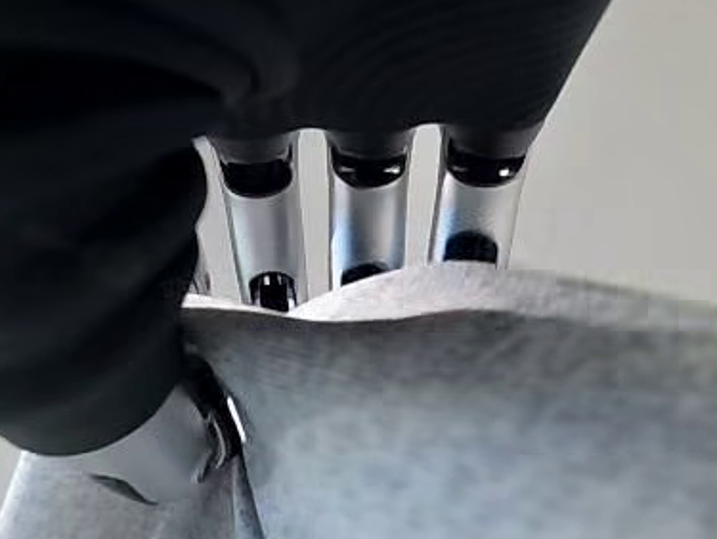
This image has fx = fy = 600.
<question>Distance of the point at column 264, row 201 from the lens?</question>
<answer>12.9 cm</answer>
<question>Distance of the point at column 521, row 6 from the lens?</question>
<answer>7.7 cm</answer>
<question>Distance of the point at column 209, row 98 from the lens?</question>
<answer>6.9 cm</answer>
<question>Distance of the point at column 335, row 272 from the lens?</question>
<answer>15.6 cm</answer>
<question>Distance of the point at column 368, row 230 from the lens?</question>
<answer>14.5 cm</answer>
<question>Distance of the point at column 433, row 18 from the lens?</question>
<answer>7.7 cm</answer>
